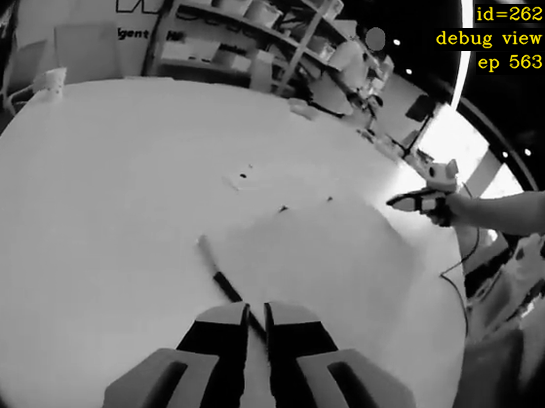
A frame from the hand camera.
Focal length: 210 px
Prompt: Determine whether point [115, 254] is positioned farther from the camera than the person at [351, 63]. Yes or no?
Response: no

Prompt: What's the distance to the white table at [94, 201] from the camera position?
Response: approximately 6.4 inches

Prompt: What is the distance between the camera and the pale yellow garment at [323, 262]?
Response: approximately 9.4 inches

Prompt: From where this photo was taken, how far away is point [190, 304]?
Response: approximately 5.7 inches

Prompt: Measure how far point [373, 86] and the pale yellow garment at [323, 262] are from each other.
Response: approximately 193.8 inches

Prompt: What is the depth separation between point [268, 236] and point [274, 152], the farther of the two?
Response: approximately 7.4 inches

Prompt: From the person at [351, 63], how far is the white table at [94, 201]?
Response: approximately 66.0 inches

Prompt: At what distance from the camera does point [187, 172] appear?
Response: approximately 10.3 inches

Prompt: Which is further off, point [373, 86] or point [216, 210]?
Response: point [373, 86]

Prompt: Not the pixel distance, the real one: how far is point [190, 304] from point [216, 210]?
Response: approximately 4.6 inches

